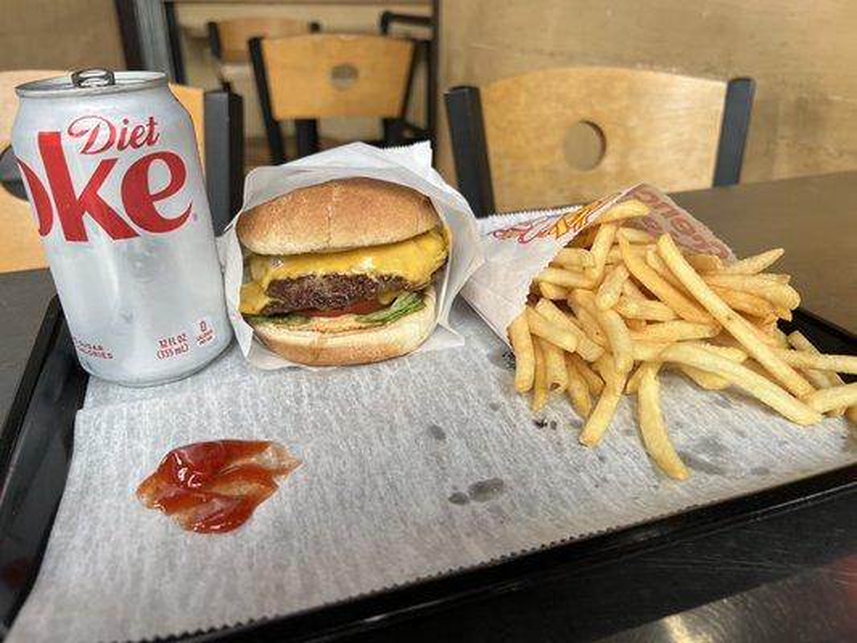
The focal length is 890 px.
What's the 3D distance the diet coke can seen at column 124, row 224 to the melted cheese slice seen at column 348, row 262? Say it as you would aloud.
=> nine centimetres
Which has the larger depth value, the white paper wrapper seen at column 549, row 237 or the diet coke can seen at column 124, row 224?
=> the white paper wrapper
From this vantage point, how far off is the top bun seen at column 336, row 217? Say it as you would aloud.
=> thirty-eight centimetres
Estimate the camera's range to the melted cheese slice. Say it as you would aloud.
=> thirty-eight centimetres
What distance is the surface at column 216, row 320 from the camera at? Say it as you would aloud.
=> thirty-eight centimetres
